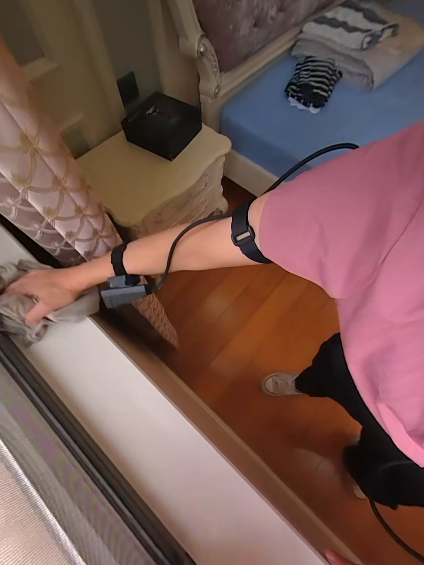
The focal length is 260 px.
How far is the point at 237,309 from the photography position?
56.98 inches

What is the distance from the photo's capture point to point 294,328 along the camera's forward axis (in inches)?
56.57

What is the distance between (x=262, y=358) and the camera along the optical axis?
1.453 m

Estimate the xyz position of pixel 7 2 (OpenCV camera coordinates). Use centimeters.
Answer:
(-56.8, -78.0, 71.6)

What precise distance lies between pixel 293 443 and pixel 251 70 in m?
1.914

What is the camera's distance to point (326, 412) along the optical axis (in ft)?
4.250

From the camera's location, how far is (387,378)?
23.9 cm

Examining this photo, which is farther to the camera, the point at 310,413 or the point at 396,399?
the point at 310,413

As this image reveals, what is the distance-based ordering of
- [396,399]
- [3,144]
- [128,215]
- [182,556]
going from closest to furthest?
1. [396,399]
2. [3,144]
3. [182,556]
4. [128,215]

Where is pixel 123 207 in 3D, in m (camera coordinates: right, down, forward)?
(-0.370, -0.314, 1.082)

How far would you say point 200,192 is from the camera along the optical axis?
3.748 feet

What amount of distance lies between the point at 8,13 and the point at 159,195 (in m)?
0.645

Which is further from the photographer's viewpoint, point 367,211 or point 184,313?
point 184,313

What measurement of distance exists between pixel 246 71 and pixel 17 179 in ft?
4.854

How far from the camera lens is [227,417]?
4.388ft

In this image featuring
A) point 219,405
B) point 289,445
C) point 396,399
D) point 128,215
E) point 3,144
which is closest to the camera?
point 396,399

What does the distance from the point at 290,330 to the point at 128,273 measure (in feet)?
4.037

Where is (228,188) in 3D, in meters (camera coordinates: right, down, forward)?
(0.094, -0.551, 1.511)

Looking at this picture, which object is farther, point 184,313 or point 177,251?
point 184,313

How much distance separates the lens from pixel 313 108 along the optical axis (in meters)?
1.257

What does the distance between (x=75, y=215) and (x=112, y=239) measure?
11.1 cm

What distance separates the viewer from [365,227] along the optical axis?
0.188 metres

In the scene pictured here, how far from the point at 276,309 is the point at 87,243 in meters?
1.155
